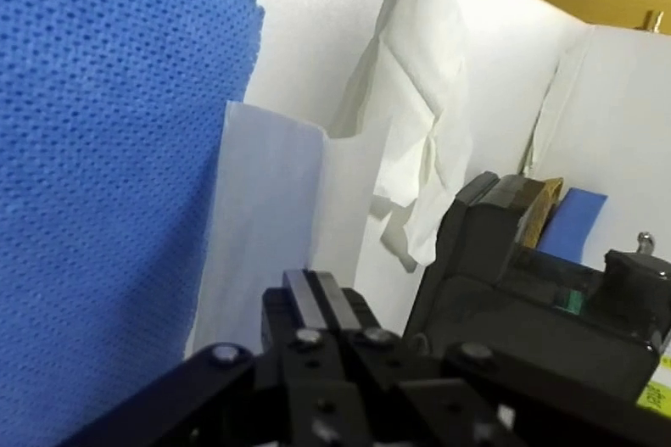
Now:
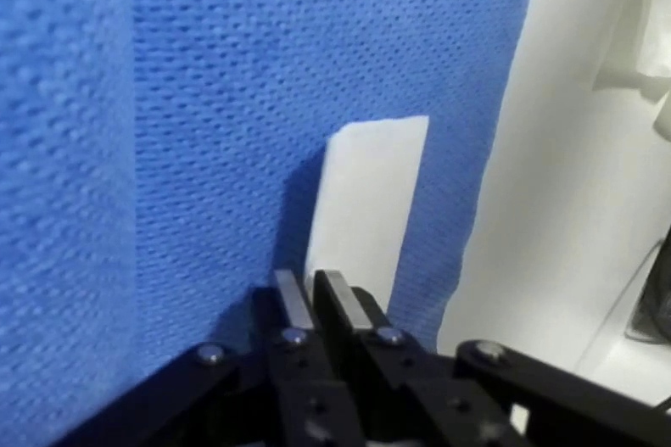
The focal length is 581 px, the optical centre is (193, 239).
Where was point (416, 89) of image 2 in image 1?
[109, 166]
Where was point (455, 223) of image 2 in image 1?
[174, 318]
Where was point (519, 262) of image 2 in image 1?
hidden
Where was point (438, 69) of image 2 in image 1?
[137, 148]
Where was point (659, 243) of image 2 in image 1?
hidden
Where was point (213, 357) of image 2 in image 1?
on the gripper
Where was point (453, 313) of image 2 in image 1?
hidden
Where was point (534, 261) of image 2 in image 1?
hidden
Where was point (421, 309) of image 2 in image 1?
hidden
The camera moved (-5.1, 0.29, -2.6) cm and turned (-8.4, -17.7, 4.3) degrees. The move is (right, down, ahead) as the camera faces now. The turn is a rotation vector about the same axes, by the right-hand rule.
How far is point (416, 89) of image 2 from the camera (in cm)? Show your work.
Same point in image 1: (109, 166)
Lens distortion: small
With the camera's turn undone = (109, 166) rotated by (8.4, 17.7, -4.3) degrees = (282, 76)
Disparity in x = 282 - 416 = -134 px
Pixels from centre = 282 - 193 = 89 px
Depth = (focal length * move right - pixels from centre * move ahead) / disparity = (581 * (-5.1) - 89 * (-2.6)) / (-134) = (-2963.1 - (-231.4)) / (-134) = -2731.7 / (-134) = 20.4 cm
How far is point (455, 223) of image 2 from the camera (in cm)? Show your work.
Same point in image 1: (174, 318)
Lens distortion: small
With the camera's turn undone = (174, 318) rotated by (8.4, 17.7, -4.3) degrees = (360, 227)
Disparity in x = 360 - 455 = -95 px
Pixels from centre = 360 - 193 = 167 px
Depth = (focal length * move right - pixels from centre * move ahead) / disparity = (581 * (-5.1) - 167 * (-2.6)) / (-95) = (-2963.1 - (-434.2)) / (-95) = -2528.9 / (-95) = 26.6 cm
